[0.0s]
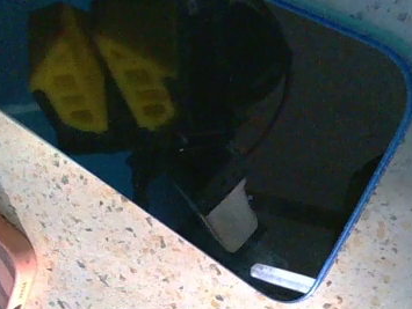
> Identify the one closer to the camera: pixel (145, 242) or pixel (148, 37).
pixel (148, 37)
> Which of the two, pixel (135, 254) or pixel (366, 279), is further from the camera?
pixel (135, 254)
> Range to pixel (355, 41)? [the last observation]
about 11 cm
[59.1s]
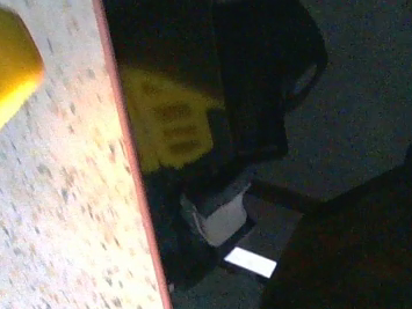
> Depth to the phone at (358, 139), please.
about 8 cm
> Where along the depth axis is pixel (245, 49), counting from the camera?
about 9 cm
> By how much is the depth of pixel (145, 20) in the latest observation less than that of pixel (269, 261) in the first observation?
3 cm
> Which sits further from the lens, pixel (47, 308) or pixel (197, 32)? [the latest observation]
pixel (47, 308)
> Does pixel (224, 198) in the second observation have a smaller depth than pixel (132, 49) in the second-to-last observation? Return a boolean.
true
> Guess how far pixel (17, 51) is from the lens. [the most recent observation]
about 9 cm
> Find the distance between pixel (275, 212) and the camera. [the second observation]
about 10 cm
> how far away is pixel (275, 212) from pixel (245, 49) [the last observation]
about 3 cm
